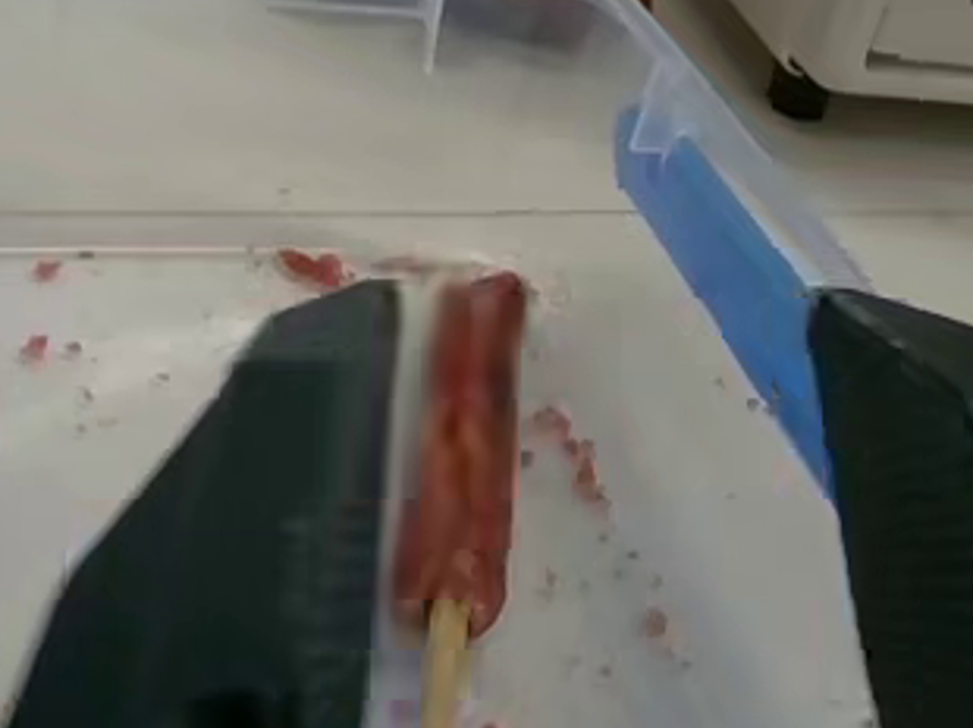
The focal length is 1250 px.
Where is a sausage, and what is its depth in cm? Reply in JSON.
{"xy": [453, 544], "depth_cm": 18.7}
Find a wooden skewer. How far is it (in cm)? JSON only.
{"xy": [447, 622], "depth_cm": 17.8}
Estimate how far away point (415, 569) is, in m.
0.184
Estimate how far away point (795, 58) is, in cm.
34.6
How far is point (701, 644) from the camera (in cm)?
18.9
